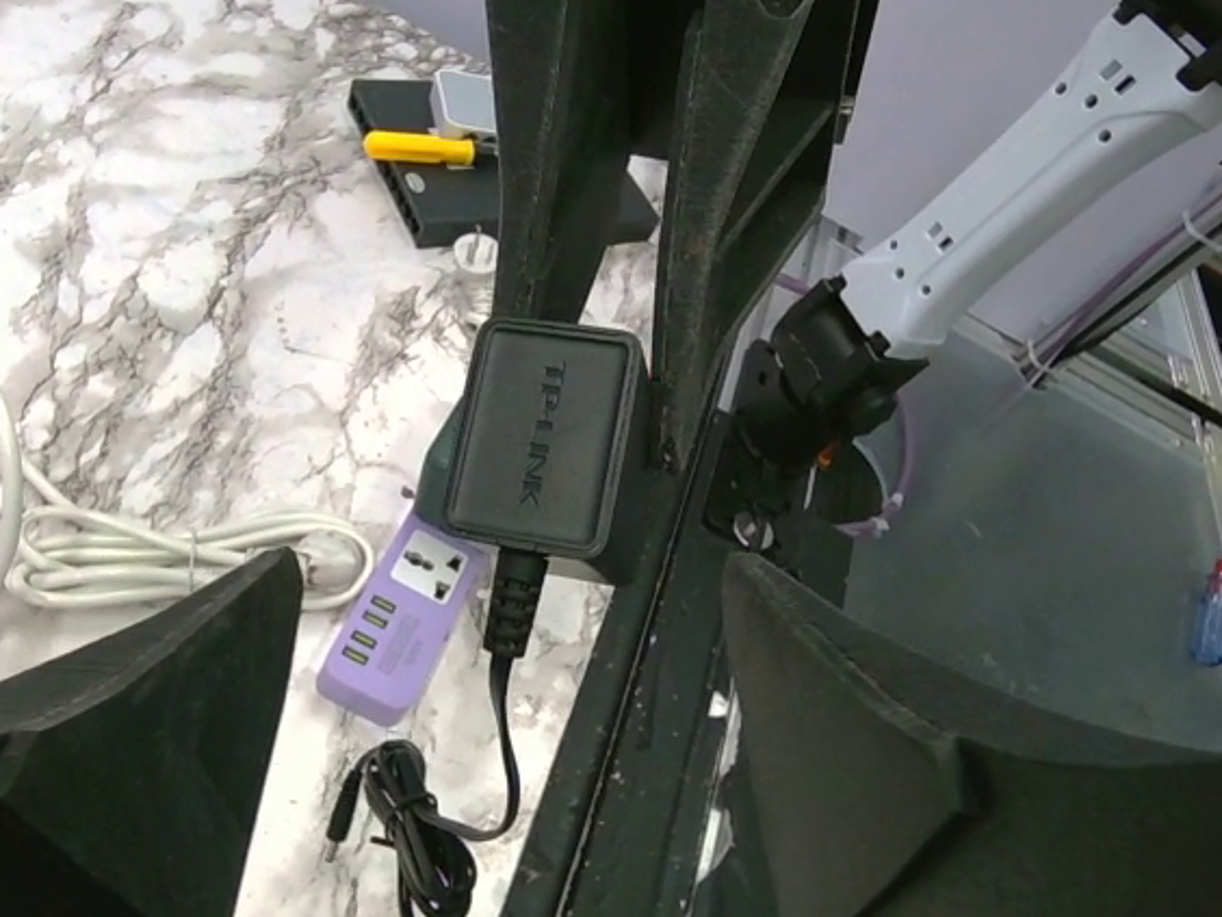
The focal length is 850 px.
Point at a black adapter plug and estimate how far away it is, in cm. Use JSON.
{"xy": [553, 410], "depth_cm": 12.5}
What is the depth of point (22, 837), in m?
0.07
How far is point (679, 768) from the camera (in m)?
0.48
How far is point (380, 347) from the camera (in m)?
0.57
